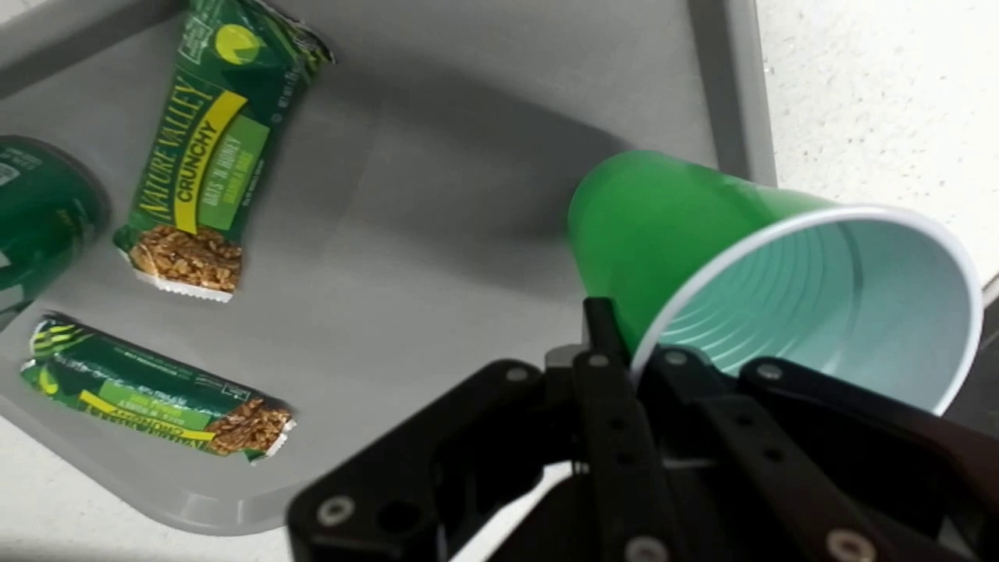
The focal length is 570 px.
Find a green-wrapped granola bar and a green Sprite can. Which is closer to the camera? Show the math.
Green-wrapped granola bar: pixel (105, 377), depth ≈ 28.6 cm
Green Sprite can: pixel (53, 204), depth ≈ 22.4 cm
Depths: 22.4 < 28.6
Closer to the camera: green Sprite can
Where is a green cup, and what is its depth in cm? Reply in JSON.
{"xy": [799, 301], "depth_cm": 19.2}
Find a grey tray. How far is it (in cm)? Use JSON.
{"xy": [410, 283], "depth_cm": 29.3}
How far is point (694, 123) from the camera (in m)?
0.25
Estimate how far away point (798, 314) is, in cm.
19.2
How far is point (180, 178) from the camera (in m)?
0.22
